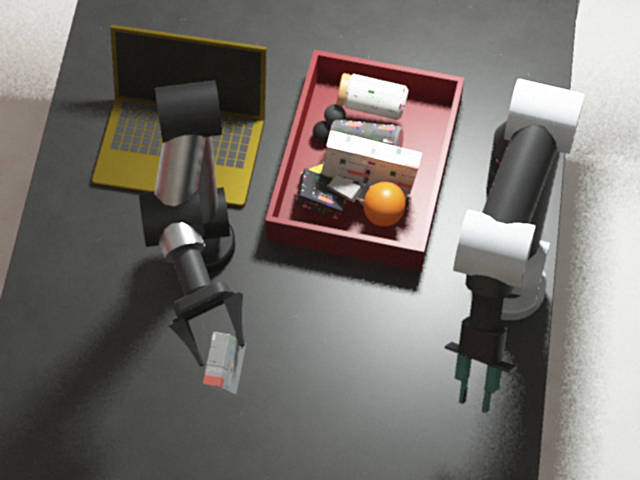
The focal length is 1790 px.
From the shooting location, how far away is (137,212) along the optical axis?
3429mm

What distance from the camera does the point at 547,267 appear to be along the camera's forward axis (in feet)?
11.047

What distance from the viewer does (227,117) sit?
3.523 meters

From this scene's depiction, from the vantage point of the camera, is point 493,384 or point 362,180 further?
point 362,180

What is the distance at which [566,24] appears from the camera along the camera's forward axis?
3652mm

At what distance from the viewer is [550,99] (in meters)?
2.991

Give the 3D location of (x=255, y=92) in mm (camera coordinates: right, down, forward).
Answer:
(-125, -285, 3470)

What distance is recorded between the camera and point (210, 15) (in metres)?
3.665

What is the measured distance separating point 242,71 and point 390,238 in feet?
1.406

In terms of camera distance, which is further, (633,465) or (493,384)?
(633,465)

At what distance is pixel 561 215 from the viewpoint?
4.238 meters

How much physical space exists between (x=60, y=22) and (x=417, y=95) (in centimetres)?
131.1

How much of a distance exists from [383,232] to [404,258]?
89 mm

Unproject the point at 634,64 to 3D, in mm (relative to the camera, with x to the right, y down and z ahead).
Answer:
(782, -436, 4458)

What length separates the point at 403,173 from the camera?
10.988ft

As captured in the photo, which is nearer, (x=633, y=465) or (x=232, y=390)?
(x=232, y=390)

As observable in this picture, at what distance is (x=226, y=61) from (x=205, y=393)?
0.646 metres
